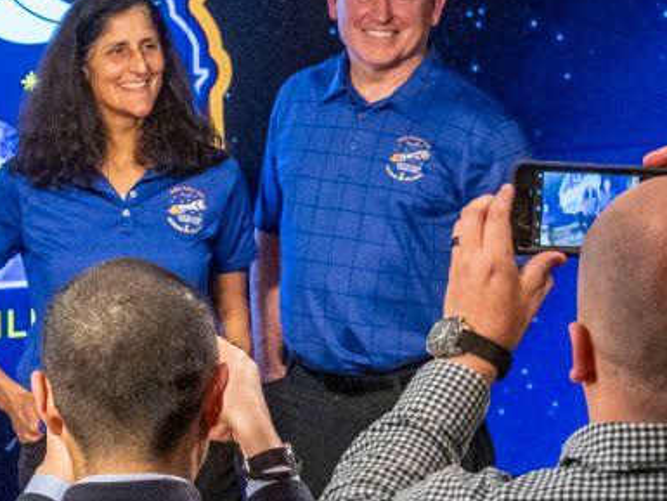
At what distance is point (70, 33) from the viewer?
3.99m

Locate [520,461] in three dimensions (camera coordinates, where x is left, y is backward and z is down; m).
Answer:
(-0.46, -4.50, 0.52)

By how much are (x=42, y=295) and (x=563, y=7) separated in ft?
4.72

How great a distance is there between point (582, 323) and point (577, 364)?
0.14 feet

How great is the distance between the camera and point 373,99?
4.23 m

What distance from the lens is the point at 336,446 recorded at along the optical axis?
4.20 meters

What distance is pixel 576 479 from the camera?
1.73m

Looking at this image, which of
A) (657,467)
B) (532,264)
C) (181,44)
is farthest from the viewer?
(181,44)

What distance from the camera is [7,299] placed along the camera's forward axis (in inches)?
163

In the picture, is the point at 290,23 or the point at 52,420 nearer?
the point at 52,420

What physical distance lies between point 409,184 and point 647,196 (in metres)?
2.49

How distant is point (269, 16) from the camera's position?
418 cm

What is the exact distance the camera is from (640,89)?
14.6ft

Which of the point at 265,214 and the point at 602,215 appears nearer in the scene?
the point at 602,215

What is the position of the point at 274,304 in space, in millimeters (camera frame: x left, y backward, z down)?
(139, -4237, 126)

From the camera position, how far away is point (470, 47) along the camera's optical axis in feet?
14.1

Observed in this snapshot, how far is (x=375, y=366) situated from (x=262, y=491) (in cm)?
210

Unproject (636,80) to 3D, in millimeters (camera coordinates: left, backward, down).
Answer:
(-740, -4459, -417)

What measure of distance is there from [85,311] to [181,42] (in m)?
2.24

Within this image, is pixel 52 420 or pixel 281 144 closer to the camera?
pixel 52 420

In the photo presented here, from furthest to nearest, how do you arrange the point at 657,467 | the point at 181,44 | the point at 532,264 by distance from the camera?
the point at 181,44, the point at 532,264, the point at 657,467

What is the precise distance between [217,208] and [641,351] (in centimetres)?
244

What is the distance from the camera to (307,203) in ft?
13.8
